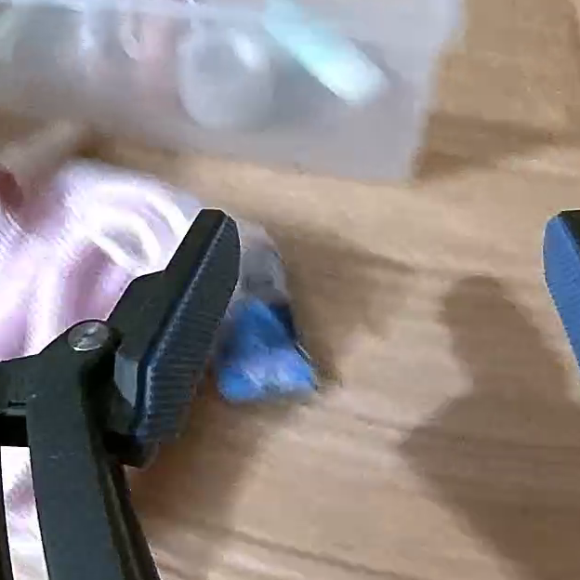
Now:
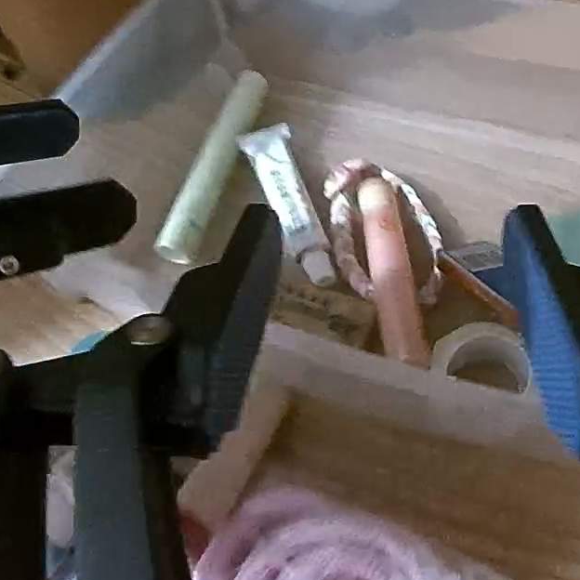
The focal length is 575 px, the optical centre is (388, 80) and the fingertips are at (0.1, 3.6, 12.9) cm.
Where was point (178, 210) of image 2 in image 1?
[5, 18]
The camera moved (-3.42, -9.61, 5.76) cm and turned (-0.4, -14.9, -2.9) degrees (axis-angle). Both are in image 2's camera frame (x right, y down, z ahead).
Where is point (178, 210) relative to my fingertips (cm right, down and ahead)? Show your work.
Match in image 1: (5, 18)
Lens distortion: too large to triangulate
Depth by eye ≈ 22.9 cm
Right of the camera ≈ -8.9 cm
Down from the camera ≈ 5.5 cm
From the fingertips = (right, down, depth) − fingertips = (-8.9, 5.5, 22.9) − (0.1, 3.6, 12.9) = (-9.0, 1.9, 10.0) cm
Would closing now pinch that exact spot? no
